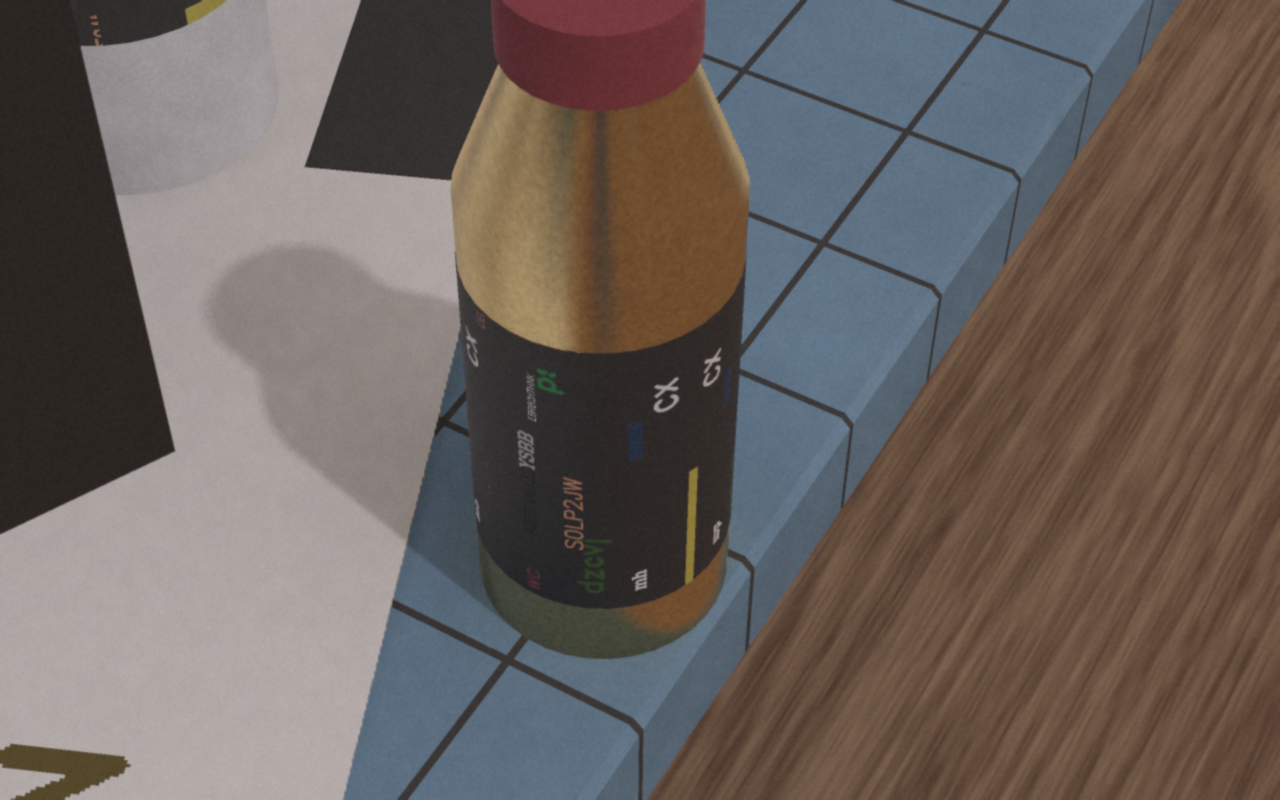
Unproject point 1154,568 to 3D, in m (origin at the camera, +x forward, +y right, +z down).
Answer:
(1.335, 0.316, 0.103)

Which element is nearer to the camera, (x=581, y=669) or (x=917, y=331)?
(x=581, y=669)

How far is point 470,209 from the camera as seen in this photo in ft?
1.05

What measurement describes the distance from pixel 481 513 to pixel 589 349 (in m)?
0.06

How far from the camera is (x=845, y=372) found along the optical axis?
0.43 metres

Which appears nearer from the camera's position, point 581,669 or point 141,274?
point 581,669

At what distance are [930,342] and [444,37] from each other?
134 millimetres

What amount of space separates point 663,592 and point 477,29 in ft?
0.58

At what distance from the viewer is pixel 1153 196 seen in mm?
1559

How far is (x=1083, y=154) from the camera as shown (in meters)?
1.59

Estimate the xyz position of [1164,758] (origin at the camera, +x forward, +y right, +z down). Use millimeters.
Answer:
(1245, 300, 205)

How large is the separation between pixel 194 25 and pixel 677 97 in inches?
6.48

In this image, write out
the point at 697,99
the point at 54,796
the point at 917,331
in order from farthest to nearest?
the point at 917,331
the point at 54,796
the point at 697,99

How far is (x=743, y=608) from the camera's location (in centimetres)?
40.4

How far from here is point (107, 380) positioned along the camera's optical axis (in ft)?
0.78

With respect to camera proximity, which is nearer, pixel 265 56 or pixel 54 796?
pixel 54 796

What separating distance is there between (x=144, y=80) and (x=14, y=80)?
9.43 inches

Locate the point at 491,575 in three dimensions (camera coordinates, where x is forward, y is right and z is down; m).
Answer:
(0.384, -0.026, 0.031)

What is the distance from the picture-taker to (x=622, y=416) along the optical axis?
0.34 metres

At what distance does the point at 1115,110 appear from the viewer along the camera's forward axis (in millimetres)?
1621

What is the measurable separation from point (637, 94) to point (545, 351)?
0.05m

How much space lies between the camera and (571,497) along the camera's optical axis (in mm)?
350

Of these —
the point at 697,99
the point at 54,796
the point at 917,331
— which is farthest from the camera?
the point at 917,331
